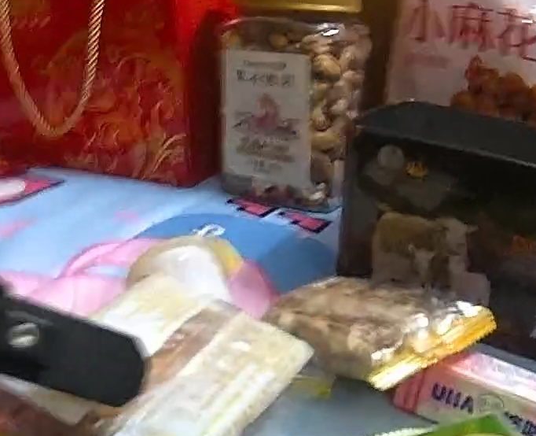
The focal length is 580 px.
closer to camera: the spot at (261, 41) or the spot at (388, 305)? spot at (388, 305)
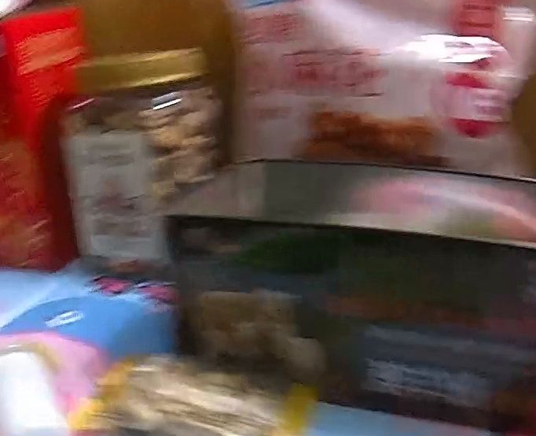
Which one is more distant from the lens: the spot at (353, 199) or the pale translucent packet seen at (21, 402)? spot at (353, 199)
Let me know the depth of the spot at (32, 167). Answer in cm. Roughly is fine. 37
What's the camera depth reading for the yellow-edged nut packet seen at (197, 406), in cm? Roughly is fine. 21
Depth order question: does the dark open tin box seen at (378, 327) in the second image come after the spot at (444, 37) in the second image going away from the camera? no
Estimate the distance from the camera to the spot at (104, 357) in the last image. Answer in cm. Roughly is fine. 28
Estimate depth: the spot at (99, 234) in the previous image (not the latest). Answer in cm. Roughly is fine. 32
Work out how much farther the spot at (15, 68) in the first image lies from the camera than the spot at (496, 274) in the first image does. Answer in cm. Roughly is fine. 19
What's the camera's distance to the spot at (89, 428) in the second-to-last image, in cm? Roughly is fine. 13
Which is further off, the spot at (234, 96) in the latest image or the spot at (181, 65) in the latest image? spot at (234, 96) in the latest image
